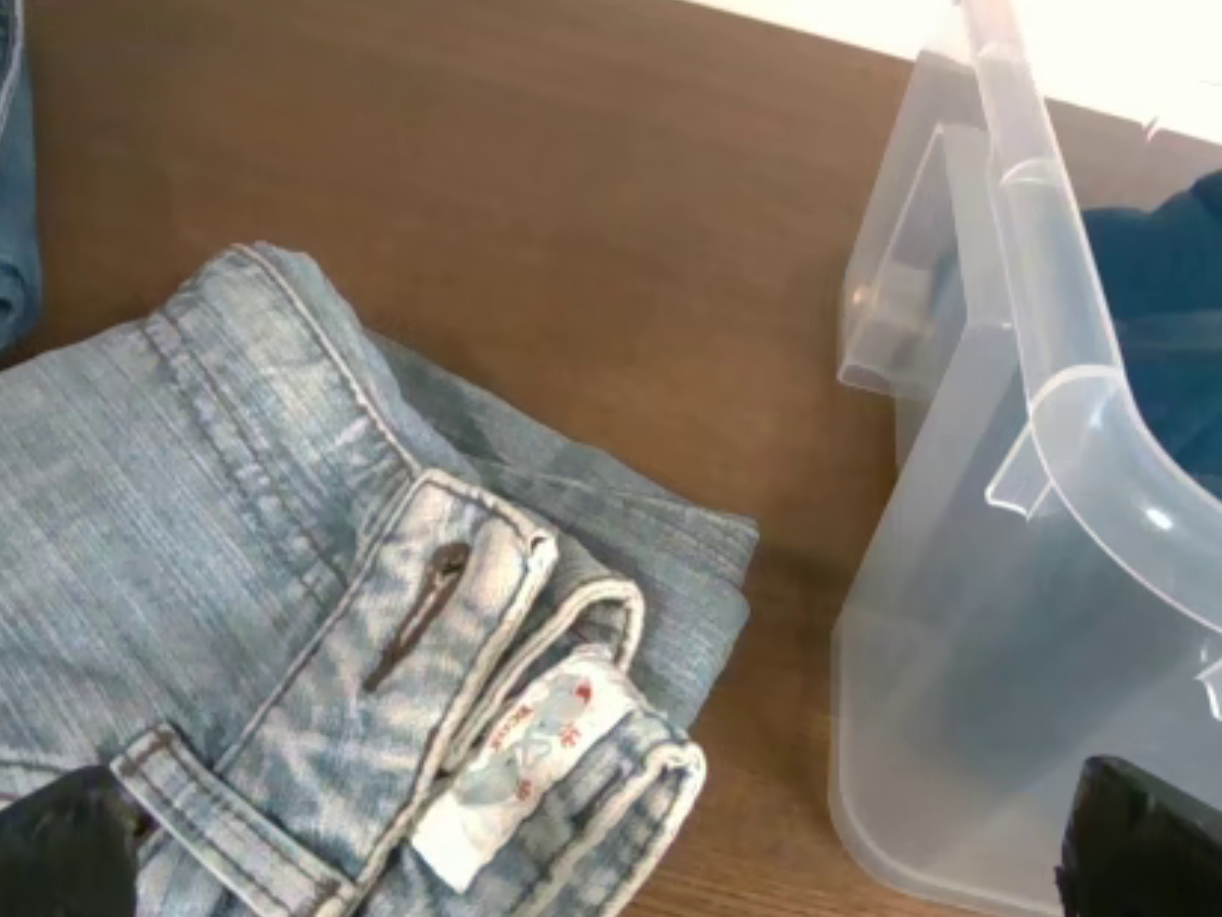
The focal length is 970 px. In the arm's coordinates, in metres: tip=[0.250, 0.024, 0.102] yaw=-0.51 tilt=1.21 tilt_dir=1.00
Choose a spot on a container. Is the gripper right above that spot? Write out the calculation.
Container: at (1084, 618)
Spot straight below the gripper: below the picture
Offset right in the picture ~ 0.077 m
Offset up in the picture ~ 0.044 m
Picture right, in the arm's axes = (cos(yaw), sin(yaw)) = (cos(-0.51), sin(-0.51)) = (0.873, -0.488)
Picture up, in the arm's axes = (-sin(yaw), cos(yaw)) = (0.488, 0.873)
Move = offset right * picture right + offset up * picture up = 0.077 * (0.873, -0.488) + 0.044 * (0.488, 0.873) = (0.089, 0.001) m
New position = tip + move = (0.250, 0.024) + (0.089, 0.001) = (0.339, 0.025) m
Length of the move = sqrt(0.089**2 + 0.001**2) = 0.089 m
Lined up (within 0.02 m)? 0.089 >= 0.02, so no
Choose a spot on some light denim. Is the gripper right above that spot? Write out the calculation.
Light denim: at (81, 574)
Spot straight below the gripper: below the picture
Offset right in the picture ~ -0.092 m
Offset up in the picture ~ 0.075 m
Picture right, in the arm's axes = (cos(yaw), sin(yaw)) = (cos(-0.51), sin(-0.51)) = (0.873, -0.488)
Picture up, in the arm's axes = (-sin(yaw), cos(yaw)) = (0.488, 0.873)
Move = offset right * picture right + offset up * picture up = -0.092 * (0.873, -0.488) + 0.075 * (0.488, 0.873) = (-0.044, 0.110) m
New position = tip + move = (0.250, 0.024) + (-0.044, 0.110) = (0.206, 0.134) m
Length of the move = sqrt((-0.044)**2 + 0.110**2) = 0.118 m
Lined up (within 0.02 m)? 0.118 >= 0.02, so no
